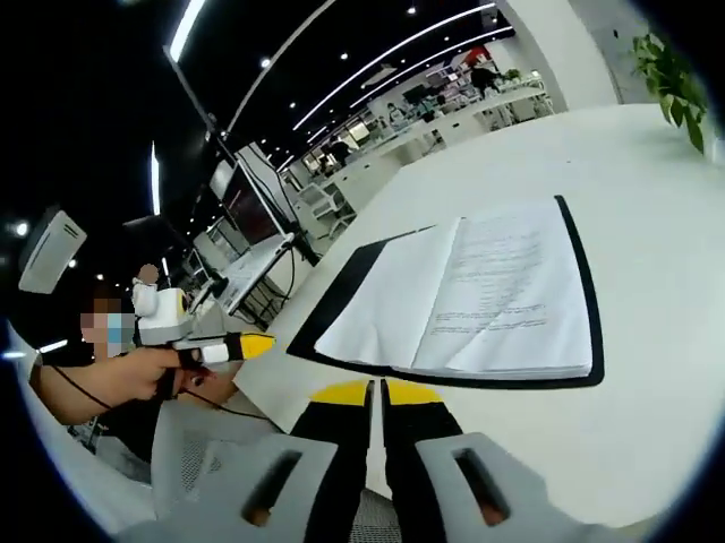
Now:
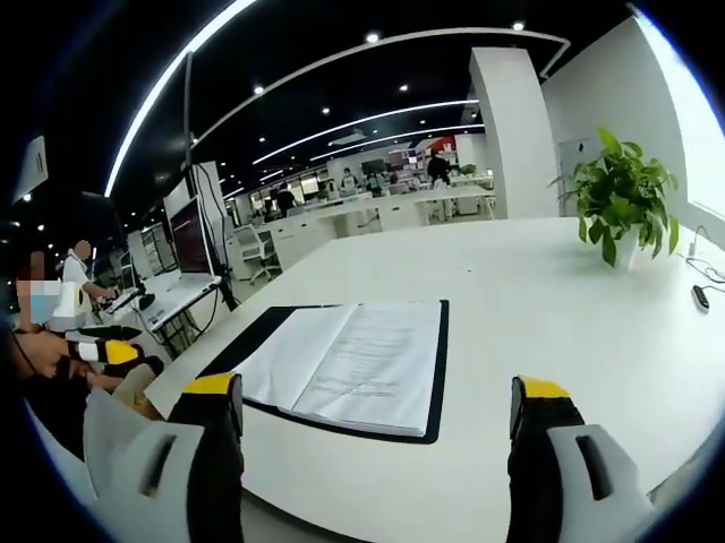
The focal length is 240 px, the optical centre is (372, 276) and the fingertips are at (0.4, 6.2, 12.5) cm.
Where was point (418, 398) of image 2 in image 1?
[576, 321]
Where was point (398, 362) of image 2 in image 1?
[535, 276]
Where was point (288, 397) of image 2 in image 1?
[403, 351]
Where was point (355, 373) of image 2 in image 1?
[485, 301]
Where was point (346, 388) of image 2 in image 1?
[479, 323]
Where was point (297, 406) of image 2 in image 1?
[418, 361]
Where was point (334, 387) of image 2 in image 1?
[463, 324]
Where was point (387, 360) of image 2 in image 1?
[521, 275]
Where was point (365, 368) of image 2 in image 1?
[496, 291]
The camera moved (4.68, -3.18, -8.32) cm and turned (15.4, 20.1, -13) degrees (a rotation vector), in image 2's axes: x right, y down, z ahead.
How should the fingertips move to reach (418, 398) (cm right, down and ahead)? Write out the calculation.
Same point in image 1: (576, 321)
Lens distortion: too large to triangulate
Depth: about 26.8 cm
Right of the camera: about 5.8 cm
Down from the camera: about 15.2 cm
Offset = (right, down, depth) - fingertips = (5.8, 15.2, 26.8) - (0.4, 6.2, 12.5) = (5.4, 9.0, 14.3) cm
Would closing now pinch that exact spot? no
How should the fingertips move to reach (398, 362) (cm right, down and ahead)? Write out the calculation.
Same point in image 1: (535, 276)
Lens distortion: too large to triangulate
Depth: about 34.0 cm
Right of the camera: about 3.9 cm
Down from the camera: about 12.8 cm
Offset = (right, down, depth) - fingertips = (3.9, 12.8, 34.0) - (0.4, 6.2, 12.5) = (3.5, 6.6, 21.5) cm
Would closing now pinch that exact spot? no
